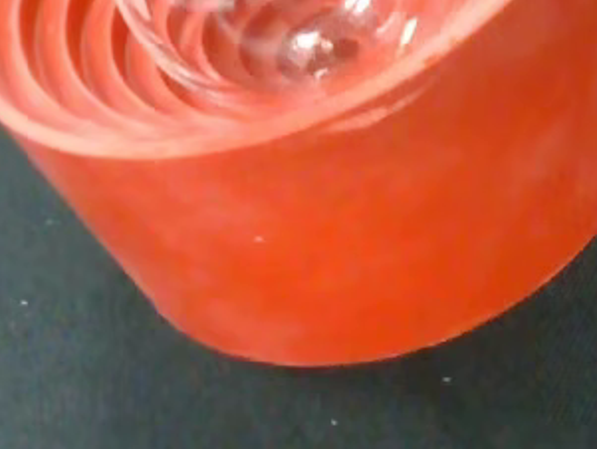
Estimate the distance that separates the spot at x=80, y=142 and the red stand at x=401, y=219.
4.1 cm
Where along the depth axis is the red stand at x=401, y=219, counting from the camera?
15.2 cm
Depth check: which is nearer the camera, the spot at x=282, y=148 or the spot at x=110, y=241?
the spot at x=282, y=148
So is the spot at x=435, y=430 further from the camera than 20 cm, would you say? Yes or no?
no
